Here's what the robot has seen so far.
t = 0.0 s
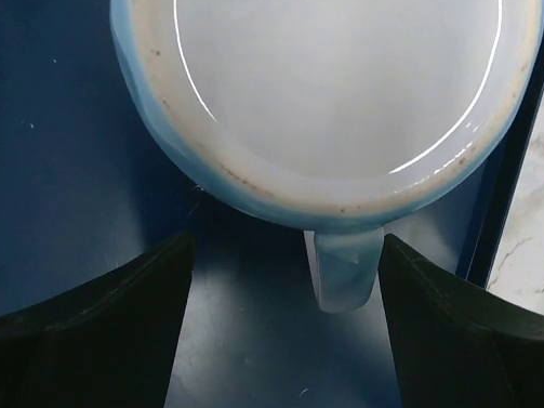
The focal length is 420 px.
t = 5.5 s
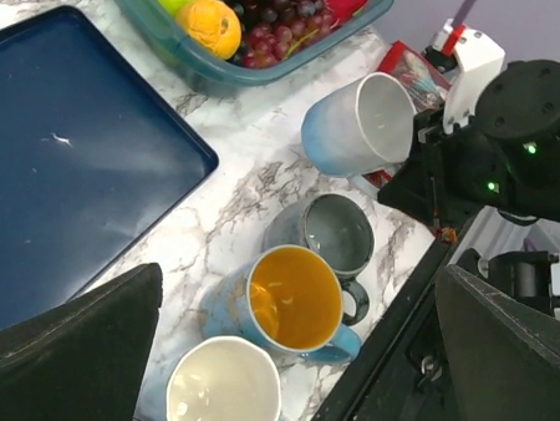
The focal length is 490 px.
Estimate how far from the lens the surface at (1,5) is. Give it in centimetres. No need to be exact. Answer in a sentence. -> The estimated depth of the surface at (1,5) from the camera is 47 cm.
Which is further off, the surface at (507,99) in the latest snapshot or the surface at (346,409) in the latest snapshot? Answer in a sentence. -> Out of the surface at (507,99) in the latest snapshot and the surface at (346,409) in the latest snapshot, the one further from the camera is the surface at (346,409) in the latest snapshot.
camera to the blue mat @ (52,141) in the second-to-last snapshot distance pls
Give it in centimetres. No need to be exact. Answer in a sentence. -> The blue mat @ (52,141) in the second-to-last snapshot sits 16 cm from the camera.
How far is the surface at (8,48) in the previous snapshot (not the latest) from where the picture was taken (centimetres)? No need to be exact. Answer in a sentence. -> The image puts the surface at (8,48) in the previous snapshot (not the latest) at a depth of 15 cm.
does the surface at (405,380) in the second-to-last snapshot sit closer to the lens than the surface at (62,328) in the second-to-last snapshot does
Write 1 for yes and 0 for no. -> 0
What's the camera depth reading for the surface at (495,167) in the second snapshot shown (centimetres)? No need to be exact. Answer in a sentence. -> Along the camera's viewing axis, the surface at (495,167) in the second snapshot shown is 35 cm out.
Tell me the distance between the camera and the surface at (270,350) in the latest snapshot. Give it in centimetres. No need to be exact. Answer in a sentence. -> The image puts the surface at (270,350) in the latest snapshot at a depth of 37 cm.
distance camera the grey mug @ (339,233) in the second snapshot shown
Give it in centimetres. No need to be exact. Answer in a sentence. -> The camera's distance to the grey mug @ (339,233) in the second snapshot shown comes out to 49 cm.
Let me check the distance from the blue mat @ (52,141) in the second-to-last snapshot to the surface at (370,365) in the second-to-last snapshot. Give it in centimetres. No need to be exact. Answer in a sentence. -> The blue mat @ (52,141) in the second-to-last snapshot and the surface at (370,365) in the second-to-last snapshot sit about 16 cm from each other.
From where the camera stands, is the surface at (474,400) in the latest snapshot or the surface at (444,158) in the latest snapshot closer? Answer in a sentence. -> From the camera's viewpoint, the closer of the surface at (474,400) in the latest snapshot and the surface at (444,158) in the latest snapshot is the surface at (474,400) in the latest snapshot.
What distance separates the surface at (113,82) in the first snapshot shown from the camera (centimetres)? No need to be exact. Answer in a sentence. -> The surface at (113,82) in the first snapshot shown sits 15 cm from the camera.
